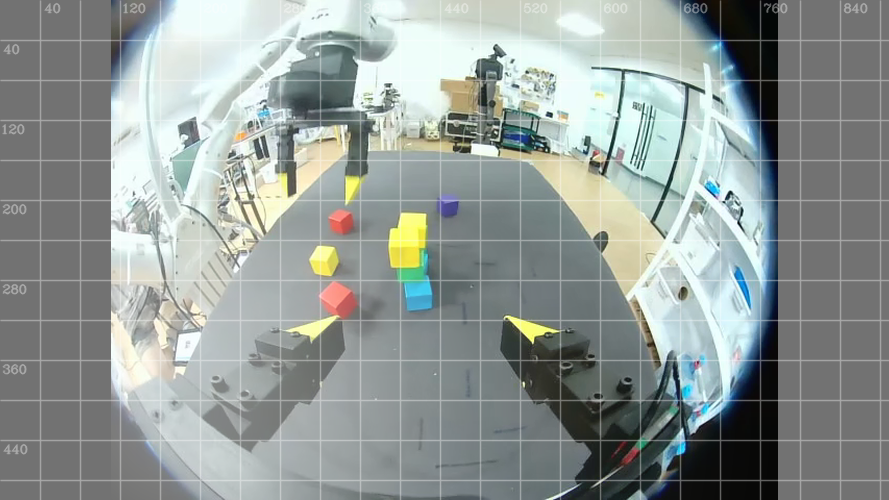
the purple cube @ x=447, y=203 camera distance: 0.40 meters
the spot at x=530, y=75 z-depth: 3.26 meters
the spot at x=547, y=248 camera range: 0.35 meters
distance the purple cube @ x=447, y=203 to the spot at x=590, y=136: 5.38 meters
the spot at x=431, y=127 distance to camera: 3.56 meters
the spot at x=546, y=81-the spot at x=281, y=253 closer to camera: the spot at x=281, y=253
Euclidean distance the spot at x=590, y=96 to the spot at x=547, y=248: 5.67 meters
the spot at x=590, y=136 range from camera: 3.60 meters
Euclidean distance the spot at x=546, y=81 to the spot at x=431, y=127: 2.84 meters
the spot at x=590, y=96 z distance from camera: 3.20 meters
